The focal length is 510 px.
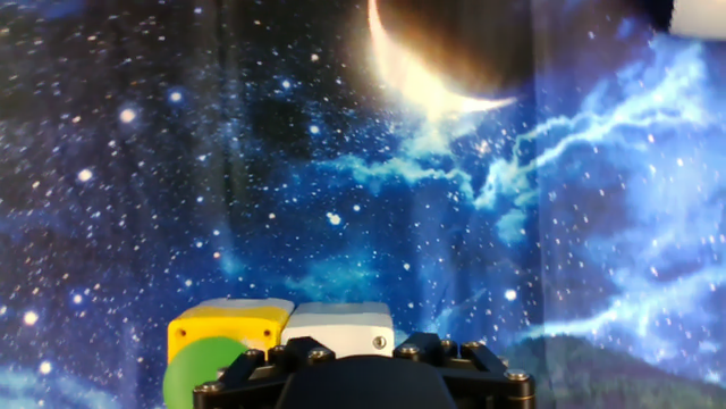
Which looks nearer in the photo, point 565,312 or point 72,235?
point 72,235

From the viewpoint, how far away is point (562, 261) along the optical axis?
399 millimetres

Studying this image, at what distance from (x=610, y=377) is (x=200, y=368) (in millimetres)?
311

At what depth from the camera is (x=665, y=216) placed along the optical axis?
0.40 meters

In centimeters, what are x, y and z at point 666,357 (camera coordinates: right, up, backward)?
(23.8, -11.5, -40.9)

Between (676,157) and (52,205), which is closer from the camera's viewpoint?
(52,205)

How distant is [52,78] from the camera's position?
365 mm

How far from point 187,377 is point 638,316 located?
33.5cm

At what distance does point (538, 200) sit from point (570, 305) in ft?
0.28

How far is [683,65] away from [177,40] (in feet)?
1.26

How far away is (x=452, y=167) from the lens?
0.39 metres

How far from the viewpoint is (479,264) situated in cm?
39.4

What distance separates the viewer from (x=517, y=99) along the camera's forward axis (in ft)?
1.28

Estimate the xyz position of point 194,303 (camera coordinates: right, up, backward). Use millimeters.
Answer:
(-127, -68, -378)

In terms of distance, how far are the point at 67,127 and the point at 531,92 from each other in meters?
0.34

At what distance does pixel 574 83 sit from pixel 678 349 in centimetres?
22.7

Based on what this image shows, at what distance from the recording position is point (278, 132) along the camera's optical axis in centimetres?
37.8

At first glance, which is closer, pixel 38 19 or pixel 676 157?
pixel 38 19

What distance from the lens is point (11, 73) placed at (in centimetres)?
36.2

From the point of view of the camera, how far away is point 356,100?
38.1 cm

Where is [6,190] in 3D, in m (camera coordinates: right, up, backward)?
(-0.258, 0.016, -0.366)
